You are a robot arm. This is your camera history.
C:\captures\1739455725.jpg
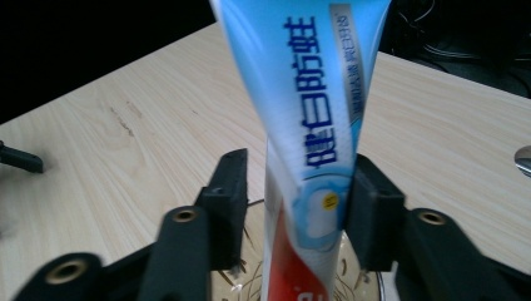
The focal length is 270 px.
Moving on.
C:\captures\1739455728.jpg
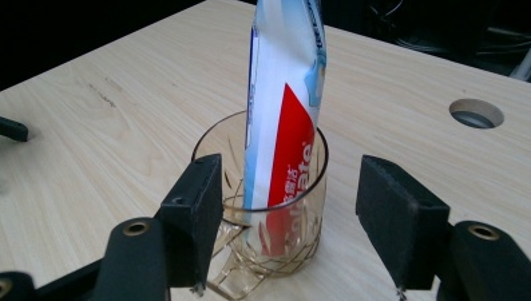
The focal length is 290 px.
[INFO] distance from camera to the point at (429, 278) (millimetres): 74
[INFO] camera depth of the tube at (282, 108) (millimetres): 152
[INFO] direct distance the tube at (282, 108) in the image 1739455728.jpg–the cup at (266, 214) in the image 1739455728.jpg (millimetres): 55
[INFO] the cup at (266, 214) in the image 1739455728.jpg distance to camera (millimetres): 140
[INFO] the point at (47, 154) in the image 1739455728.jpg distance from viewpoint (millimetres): 334
